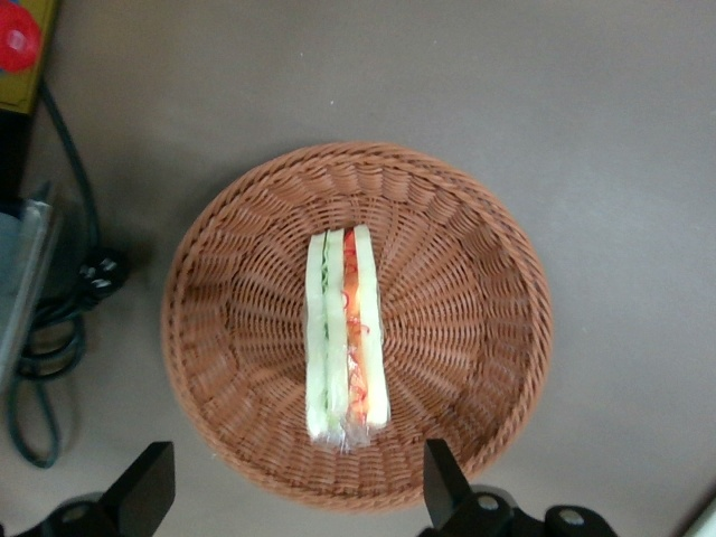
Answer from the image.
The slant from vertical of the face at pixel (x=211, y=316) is 31°.
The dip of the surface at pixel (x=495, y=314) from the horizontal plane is 62°.
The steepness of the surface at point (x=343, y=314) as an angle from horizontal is 41°.
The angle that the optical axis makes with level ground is 79°.
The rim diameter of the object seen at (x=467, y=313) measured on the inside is 27 centimetres.
